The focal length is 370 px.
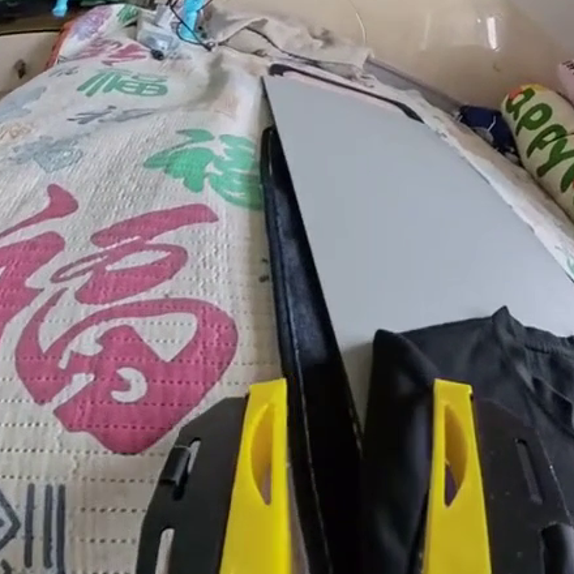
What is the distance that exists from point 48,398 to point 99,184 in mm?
291

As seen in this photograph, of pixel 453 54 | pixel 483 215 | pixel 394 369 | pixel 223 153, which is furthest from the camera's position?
pixel 453 54

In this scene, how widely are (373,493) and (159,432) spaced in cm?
14.6

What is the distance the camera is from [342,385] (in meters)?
0.275

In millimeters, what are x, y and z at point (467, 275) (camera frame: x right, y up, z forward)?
(246, 24, 469)

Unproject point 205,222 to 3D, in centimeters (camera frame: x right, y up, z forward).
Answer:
(-9.1, 7.3, 41.4)

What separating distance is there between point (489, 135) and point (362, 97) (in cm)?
95.4

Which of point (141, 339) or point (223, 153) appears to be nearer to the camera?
point (141, 339)

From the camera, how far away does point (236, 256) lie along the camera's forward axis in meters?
0.386

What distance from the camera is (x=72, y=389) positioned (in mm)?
234

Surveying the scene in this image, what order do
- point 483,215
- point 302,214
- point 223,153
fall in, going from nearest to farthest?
point 302,214, point 223,153, point 483,215

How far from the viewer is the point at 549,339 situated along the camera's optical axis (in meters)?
0.402

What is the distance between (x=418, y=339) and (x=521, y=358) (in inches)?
5.65

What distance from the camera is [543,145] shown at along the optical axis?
57.66 inches

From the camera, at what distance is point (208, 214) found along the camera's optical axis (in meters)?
0.427

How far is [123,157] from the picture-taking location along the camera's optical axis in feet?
1.597

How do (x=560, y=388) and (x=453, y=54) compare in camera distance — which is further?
(x=453, y=54)

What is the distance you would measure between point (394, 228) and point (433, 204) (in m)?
0.187

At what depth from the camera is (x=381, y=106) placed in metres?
1.199

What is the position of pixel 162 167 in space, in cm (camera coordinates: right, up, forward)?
(-16.7, 16.2, 48.0)

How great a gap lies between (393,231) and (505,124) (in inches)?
70.70

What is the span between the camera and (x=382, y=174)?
25.71 inches
